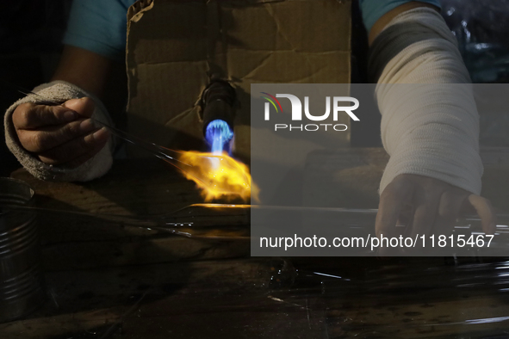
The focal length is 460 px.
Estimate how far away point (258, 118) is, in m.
0.647
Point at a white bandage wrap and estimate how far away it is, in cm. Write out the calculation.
Location: (426, 102)
Opposite edges: (406, 13), (445, 181)
Size in the image = √((445 - 406)² + (181 - 13)²) = 172 px
Actual size ≈ 22.0 cm
Depth = focal length × actual size / size in the image = 460 × 22.0 / 172 = 58.8 cm
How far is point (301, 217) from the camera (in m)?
0.540
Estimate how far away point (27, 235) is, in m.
0.504
